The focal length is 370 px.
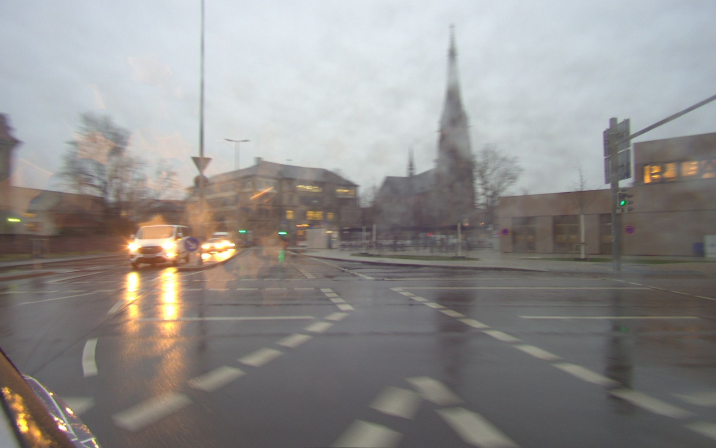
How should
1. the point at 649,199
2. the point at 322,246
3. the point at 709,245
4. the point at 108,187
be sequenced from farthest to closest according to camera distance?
the point at 108,187
the point at 322,246
the point at 649,199
the point at 709,245

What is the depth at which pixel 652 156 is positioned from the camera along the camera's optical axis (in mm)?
24704

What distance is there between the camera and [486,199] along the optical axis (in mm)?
79627

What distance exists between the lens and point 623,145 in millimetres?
15392

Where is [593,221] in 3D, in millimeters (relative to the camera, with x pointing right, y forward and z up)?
(17386, 26838, 45)

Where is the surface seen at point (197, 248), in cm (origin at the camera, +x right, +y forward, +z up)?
(-614, 1473, -101)

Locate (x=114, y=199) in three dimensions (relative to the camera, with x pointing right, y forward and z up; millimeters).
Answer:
(-39919, 62438, 3742)

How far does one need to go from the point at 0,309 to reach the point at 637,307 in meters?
31.5

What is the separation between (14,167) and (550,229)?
68.8 metres

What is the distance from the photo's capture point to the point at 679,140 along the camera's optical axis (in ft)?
78.3

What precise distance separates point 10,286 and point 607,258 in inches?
1121

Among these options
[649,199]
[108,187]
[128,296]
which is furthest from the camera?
[108,187]

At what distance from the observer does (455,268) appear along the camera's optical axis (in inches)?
644

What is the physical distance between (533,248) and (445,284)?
22849mm

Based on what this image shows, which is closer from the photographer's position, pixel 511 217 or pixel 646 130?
pixel 646 130

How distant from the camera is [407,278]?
454 inches

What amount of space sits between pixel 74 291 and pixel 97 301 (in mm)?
2057

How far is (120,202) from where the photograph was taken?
63127mm

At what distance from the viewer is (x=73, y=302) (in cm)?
771

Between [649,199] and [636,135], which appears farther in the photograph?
[649,199]

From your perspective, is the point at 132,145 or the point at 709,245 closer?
the point at 709,245

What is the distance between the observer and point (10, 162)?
5287cm

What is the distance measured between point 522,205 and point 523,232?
7.00ft
